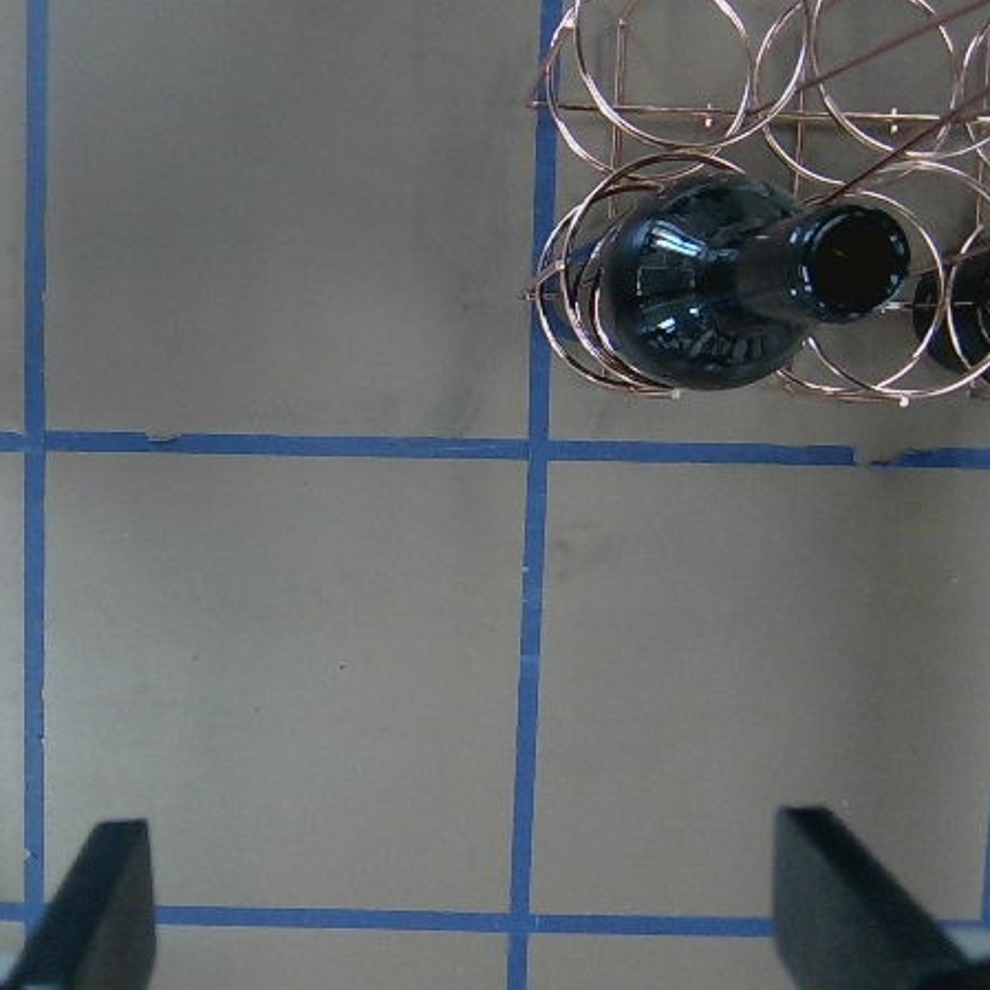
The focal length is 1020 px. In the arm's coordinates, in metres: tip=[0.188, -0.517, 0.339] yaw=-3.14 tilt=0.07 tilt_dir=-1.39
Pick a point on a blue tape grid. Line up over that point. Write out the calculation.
Blue tape grid: at (34, 439)
Where the gripper would land: (416, 565)
Error right in the image ~ -0.186 m
Error up in the image ~ 0.064 m
Image right, in the arm's axes = (cos(yaw), sin(yaw)) = (cos(-3.14), sin(-3.14)) = (-1.000, -0.002)
Image up, in the arm's axes = (-sin(yaw), cos(yaw)) = (0.002, -1.000)
Move = error right * image right + error up * image up = -0.186 * (-1.000, -0.002) + 0.064 * (0.002, -1.000) = (0.186, -0.064) m
Target = tip + move = (0.188, -0.517) + (0.186, -0.064) = (0.374, -0.581) m
Length of the move = sqrt(0.186**2 + (-0.064)**2) = 0.197 m
Lined up to begin with (within 0.02 m)? 0.197 >= 0.02, so no
